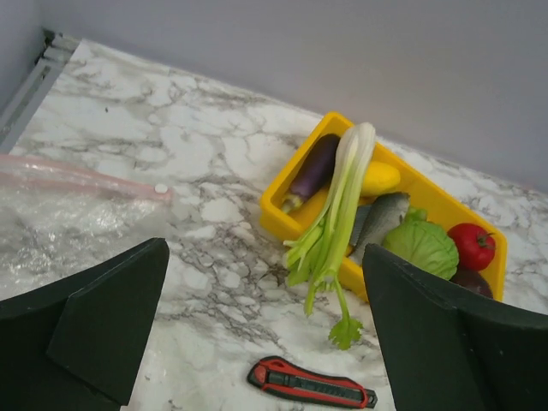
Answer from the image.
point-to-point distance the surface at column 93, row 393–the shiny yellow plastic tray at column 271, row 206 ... 33.8 centimeters
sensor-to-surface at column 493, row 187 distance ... 73.9 centimeters
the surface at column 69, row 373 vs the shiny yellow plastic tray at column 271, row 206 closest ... The surface at column 69, row 373
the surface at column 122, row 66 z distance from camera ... 53.2 centimeters
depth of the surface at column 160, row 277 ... 14.1 centimeters
